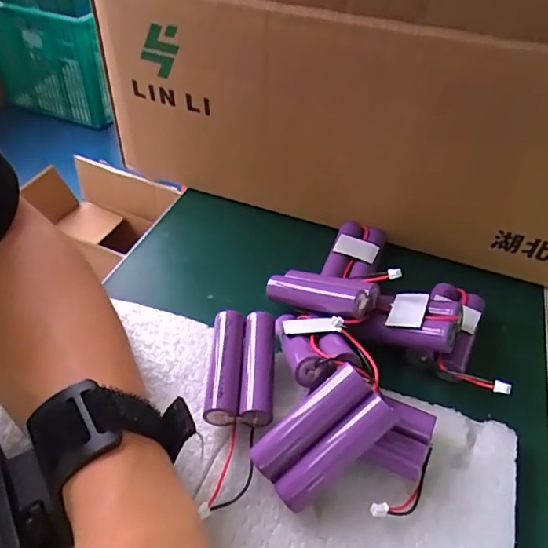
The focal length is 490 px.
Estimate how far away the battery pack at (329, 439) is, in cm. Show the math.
Edges: (275, 489), (379, 393)
Physical size ≈ 6.9 cm
Size in pixels = √((379 − 275)² + (489 − 393)²) = 142 px
Depth = focal length × physical size ÷ size in pixels = 490 × 6.9 ÷ 142 = 23.8 cm
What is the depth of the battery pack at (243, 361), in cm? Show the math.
Edges: (234, 310), (229, 425)
Physical size ≈ 6.5 cm
Size in pixels = √((234 − 229)² + (425 − 310)²) = 115 px
Depth = focal length × physical size ÷ size in pixels = 490 × 6.5 ÷ 115 = 27.7 cm
